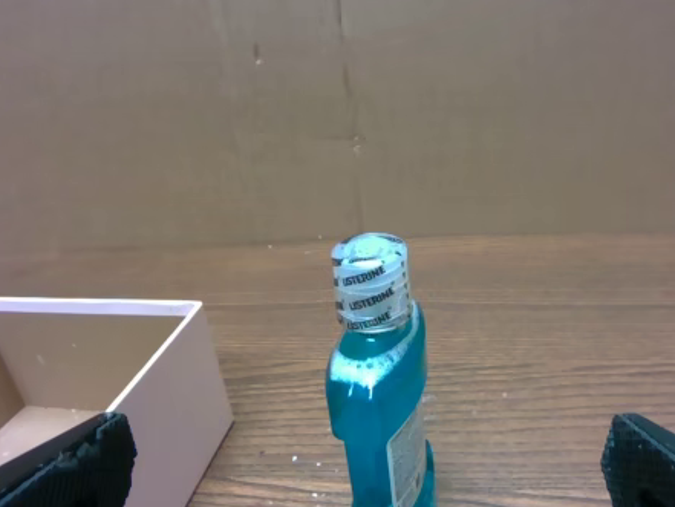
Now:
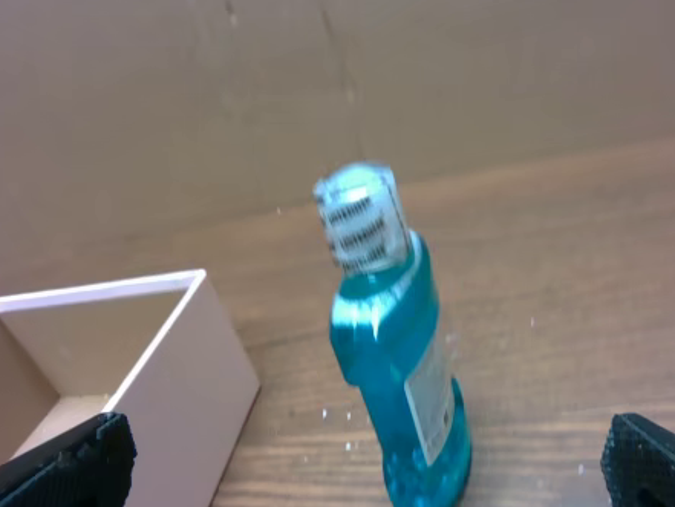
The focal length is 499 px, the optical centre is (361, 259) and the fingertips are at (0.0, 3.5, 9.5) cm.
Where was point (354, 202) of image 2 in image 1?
[368, 270]
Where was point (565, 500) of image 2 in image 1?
out of view
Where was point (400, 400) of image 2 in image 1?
[380, 458]
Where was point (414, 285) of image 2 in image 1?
[409, 352]
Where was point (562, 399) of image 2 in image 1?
[526, 474]
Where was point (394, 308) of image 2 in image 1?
[389, 371]
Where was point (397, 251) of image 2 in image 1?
[399, 319]
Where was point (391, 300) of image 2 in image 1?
[387, 364]
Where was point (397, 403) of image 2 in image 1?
[376, 460]
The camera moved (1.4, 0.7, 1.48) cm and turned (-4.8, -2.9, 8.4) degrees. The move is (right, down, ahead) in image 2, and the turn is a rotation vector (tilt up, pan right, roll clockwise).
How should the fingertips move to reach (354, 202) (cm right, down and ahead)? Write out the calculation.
Same point in image 1: (368, 270)
Lens distortion: small
Corrected for the turn = (368, 270) rotated by (4.8, 2.9, -8.4) degrees = (392, 225)
Parallax in x = 392 - 354 = 38 px
Pixels from centre = 392 - 361 = 31 px
Depth = (focal length * move right - pixels from centre * move ahead) / parallax = (499 * 1.4 - 31 * 1.48) / 38 = (698.6 - 45.88) / 38 = 652.72 / 38 = 17.2 cm
Right of the camera = (x - centre x) * depth / focal length = (354 - 361) * 17.2 / 499 = -0.2 cm
Down from the camera = (y - centre y) * depth / focal length = (202 - 259) * 17.2 / 499 = -2.0 cm
Offset = (right, down, depth) - fingertips = (-0.2, -2.0, 17.2) - (0.0, 3.5, 9.5) = (-0.2, -5.5, 7.7) cm
If I closed now, would that point be between the fingertips? no
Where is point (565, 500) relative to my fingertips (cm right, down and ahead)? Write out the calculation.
Same point in image 1: out of view, so can't triangulate
Depth by eye ≈ 23.9 cm
Right of the camera = (x - centre x) * depth / focal length = (565 - 361) * 23.9 / 499 = 9.8 cm
Down from the camera = (y - centre y) * depth / focal length = (500 - 259) * 23.9 / 499 = 11.5 cm
Offset = (right, down, depth) - fingertips = (9.8, 11.5, 23.9) - (0.0, 3.5, 9.5) = (9.8, 8.0, 14.4) cm
If I closed now, would that point be between the fingertips? no
